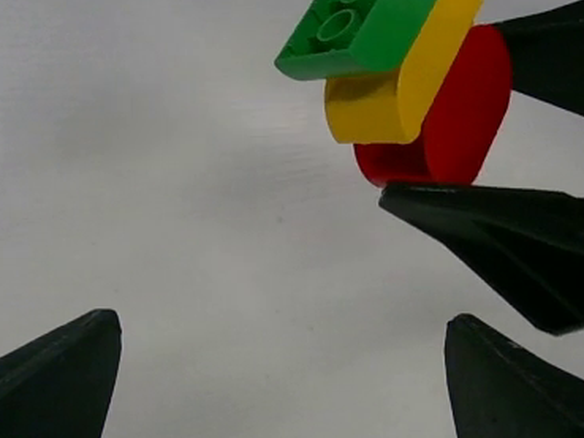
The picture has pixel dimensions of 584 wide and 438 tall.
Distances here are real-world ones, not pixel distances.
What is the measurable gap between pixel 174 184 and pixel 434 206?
6.61 inches

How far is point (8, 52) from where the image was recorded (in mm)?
292

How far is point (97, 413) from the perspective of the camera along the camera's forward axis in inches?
5.21

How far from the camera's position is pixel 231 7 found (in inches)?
13.70

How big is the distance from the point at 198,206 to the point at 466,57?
0.574ft

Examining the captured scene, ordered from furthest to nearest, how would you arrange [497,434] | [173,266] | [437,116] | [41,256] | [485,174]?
[485,174], [173,266], [41,256], [437,116], [497,434]

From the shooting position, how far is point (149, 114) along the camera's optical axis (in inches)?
12.76

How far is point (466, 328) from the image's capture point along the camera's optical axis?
0.130m

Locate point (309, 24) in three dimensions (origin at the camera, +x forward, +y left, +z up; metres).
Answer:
(0.192, -0.005, 0.059)

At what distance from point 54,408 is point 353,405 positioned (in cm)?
29.7

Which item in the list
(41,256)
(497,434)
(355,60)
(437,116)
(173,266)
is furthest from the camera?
(173,266)

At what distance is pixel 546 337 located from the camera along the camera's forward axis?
47.4 centimetres

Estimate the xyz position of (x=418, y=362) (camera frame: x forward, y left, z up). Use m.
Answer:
(0.410, -0.085, -0.097)

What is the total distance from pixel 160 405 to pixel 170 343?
3.3 centimetres

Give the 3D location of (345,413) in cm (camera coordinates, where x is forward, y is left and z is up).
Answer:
(38.0, -3.4, -12.2)

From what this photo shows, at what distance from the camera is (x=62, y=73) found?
0.303m

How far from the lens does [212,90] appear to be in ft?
1.120

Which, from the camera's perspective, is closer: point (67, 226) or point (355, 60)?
point (355, 60)

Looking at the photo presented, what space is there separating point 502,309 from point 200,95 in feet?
0.878

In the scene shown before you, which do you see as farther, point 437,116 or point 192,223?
point 192,223

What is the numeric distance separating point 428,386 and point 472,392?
1.006 feet

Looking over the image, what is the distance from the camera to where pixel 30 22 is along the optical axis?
297 mm

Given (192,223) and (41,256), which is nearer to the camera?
(41,256)
